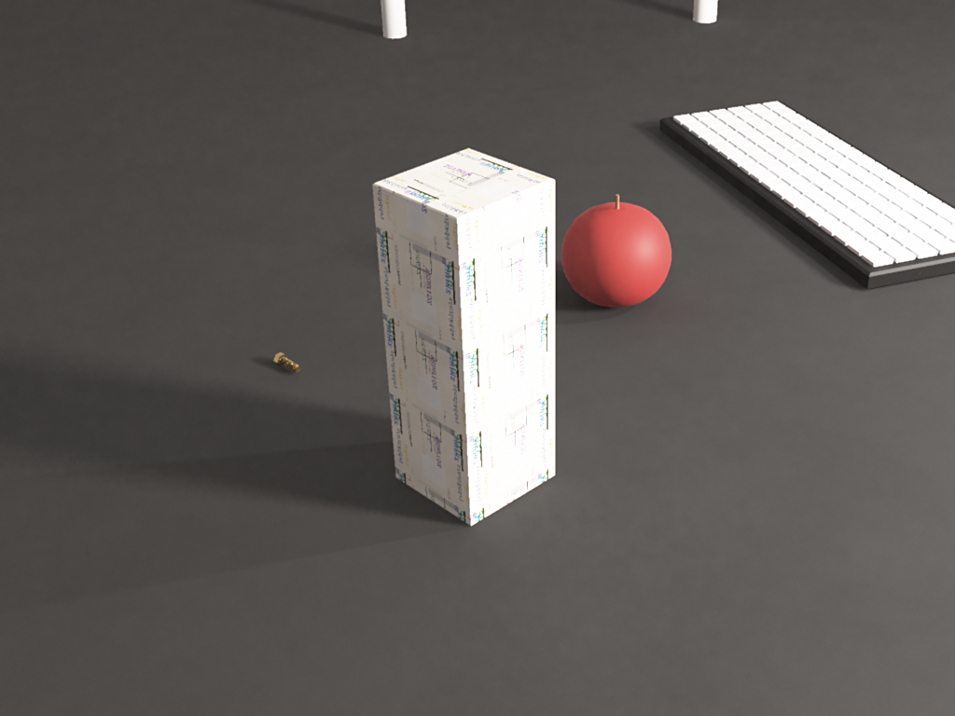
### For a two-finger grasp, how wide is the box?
The physical width of the box comes out to 9 centimetres.

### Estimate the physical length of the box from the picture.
A ruler laid along the box would read about 20 centimetres.

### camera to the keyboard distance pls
The keyboard is at a depth of 104 centimetres.

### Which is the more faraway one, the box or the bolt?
When the box and the bolt are compared by camera distance, the farther is the bolt.

